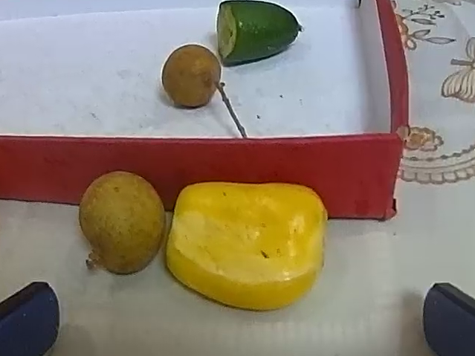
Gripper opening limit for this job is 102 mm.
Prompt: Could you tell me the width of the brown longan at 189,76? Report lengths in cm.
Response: 2.7 cm

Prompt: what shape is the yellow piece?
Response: It's a chunky block with rounded corners.

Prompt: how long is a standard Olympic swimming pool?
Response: It's 50 metres long.

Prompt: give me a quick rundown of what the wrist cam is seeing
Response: Some produce is in and around a shallow red-edged box with a white inside, on a light surface with patterned fabric at the right. There are two round brown fruits, a cut green piece and a yellow piece with a flattened, pale face. Dark gripper fingertips show at the lower left and right corners.

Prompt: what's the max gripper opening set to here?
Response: 102 mm

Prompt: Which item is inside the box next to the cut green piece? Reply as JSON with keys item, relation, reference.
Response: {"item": "brown round fruit with a stem", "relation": "next to", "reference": "cut green piece"}

